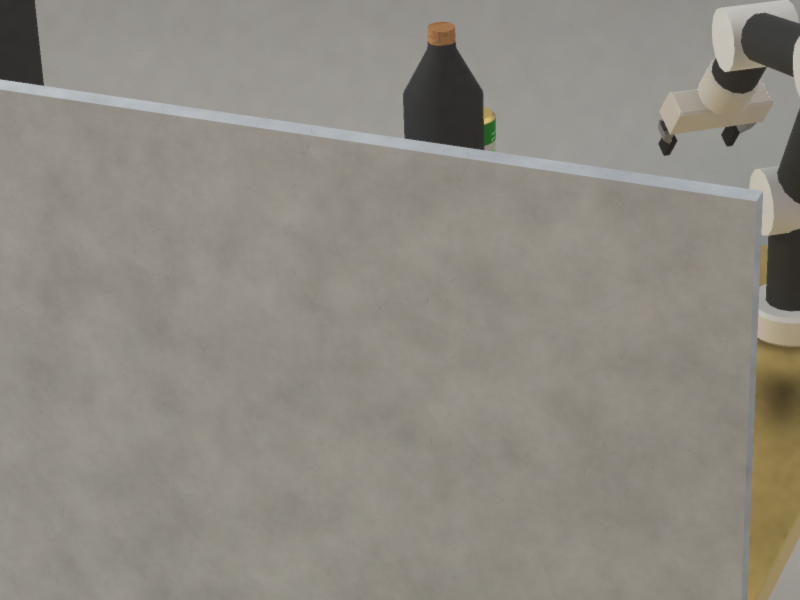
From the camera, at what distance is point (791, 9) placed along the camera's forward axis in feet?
9.052

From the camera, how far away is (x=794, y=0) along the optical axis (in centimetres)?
564.5

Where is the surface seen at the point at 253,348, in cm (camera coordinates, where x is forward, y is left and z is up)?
(225.6, 13.2, -4.4)

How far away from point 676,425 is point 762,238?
253.6cm

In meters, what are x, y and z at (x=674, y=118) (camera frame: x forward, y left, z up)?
(2.854, -0.314, 0.208)

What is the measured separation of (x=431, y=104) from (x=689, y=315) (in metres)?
0.704

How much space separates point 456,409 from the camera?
2.196 m

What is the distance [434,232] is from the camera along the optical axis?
6.960 ft

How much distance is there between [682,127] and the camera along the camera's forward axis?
286.5cm

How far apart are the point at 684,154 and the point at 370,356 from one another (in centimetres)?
281.2

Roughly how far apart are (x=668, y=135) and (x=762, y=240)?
5.737 feet

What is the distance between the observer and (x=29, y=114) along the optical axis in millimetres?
2238

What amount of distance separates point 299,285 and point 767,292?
0.689m

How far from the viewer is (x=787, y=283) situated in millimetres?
2664

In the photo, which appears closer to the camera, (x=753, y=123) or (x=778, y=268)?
(x=778, y=268)

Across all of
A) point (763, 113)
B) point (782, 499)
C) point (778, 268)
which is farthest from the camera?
point (763, 113)

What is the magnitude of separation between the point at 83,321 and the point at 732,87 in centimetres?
87.0

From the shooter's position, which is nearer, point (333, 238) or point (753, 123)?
point (333, 238)

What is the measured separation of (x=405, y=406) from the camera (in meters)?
2.217

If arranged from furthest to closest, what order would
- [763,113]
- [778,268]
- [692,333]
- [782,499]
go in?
[763,113]
[778,268]
[782,499]
[692,333]

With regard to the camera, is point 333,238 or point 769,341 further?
point 769,341

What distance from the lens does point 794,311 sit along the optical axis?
8.786 feet

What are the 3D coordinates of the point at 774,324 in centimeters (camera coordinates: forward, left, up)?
(267.0, -40.1, -2.6)
